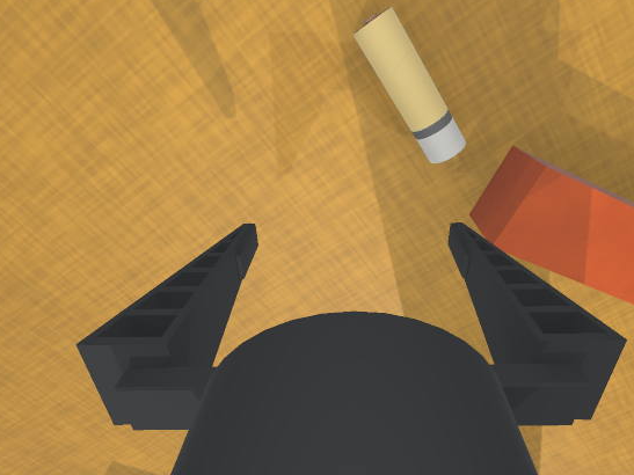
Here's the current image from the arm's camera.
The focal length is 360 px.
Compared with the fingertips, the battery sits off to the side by 0.9 inches to the right.
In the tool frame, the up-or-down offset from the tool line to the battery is 2.3 inches up.
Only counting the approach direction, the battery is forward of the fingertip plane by 0.7 inches.
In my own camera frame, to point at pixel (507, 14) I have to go up.
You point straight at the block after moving 4.2 inches to the right and 0.1 inches down.
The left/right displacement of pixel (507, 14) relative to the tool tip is 2.6 inches to the right.
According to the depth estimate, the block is 6.2 inches from the camera.
